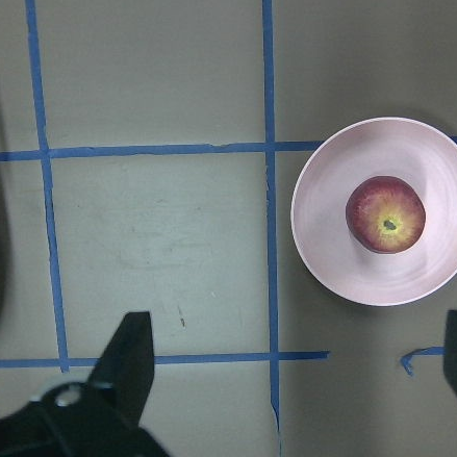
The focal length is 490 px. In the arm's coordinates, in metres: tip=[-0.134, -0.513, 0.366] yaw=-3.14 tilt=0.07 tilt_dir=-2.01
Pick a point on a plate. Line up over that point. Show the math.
Plate: pixel (405, 149)
Spot straight below the gripper: (270, 193)
Error right in the image ≈ 0.140 m
Error up in the image ≈ 0.046 m
Image right, in the arm's axes = (cos(yaw), sin(yaw)) = (cos(-3.14), sin(-3.14)) = (-1.000, -0.002)
Image up, in the arm's axes = (-sin(yaw), cos(yaw)) = (0.002, -1.000)
Move = error right · image right + error up · image up = 0.140 · (-1.000, -0.002) + 0.046 · (0.002, -1.000) = (-0.140, -0.046) m
New position = tip + move = (-0.134, -0.513) + (-0.140, -0.046) = (-0.274, -0.559) m
Distance to move = √((-0.140)² + (-0.046)²) = 0.147 m
Lined up before moving (within 0.02 m)? 0.147 ≥ 0.02, so no
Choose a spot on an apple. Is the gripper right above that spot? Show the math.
Apple: pixel (384, 207)
Spot straight below the gripper: (270, 193)
Error right in the image ≈ 0.103 m
Error up in the image ≈ -0.006 m
Image right, in the arm's axes = (cos(yaw), sin(yaw)) = (cos(-3.14), sin(-3.14)) = (-1.000, -0.002)
Image up, in the arm's axes = (-sin(yaw), cos(yaw)) = (0.002, -1.000)
Move = error right · image right + error up · image up = 0.103 · (-1.000, -0.002) + (-0.006) · (0.002, -1.000) = (-0.103, 0.006) m
New position = tip + move = (-0.134, -0.513) + (-0.103, 0.006) = (-0.237, -0.507) m
Distance to move = √((-0.103)² + 0.006²) = 0.103 m
Lined up (within 0.02 m)? 0.103 ≥ 0.02, so no
